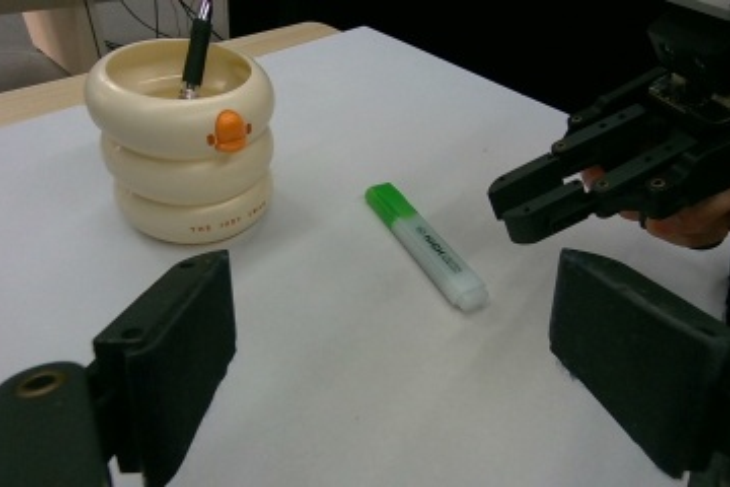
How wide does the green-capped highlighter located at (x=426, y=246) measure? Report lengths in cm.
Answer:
approx. 2.4 cm
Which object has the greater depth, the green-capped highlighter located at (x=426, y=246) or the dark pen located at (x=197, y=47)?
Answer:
the green-capped highlighter
